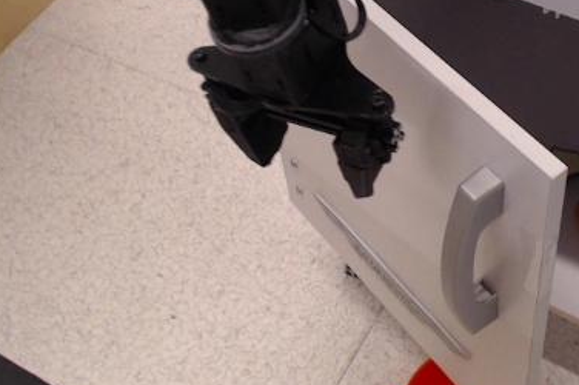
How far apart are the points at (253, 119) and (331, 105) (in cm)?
6.2
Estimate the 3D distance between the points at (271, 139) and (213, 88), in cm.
4.3
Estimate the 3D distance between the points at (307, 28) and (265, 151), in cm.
9.9
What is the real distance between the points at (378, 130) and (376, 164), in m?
0.043
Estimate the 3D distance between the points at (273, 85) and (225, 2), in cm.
5.2
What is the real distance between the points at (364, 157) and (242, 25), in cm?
8.3
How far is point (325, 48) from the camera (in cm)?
40.5
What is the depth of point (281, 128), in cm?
46.8
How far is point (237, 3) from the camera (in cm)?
35.5
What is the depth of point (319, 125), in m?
0.418
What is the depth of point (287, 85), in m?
0.387
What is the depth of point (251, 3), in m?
0.355
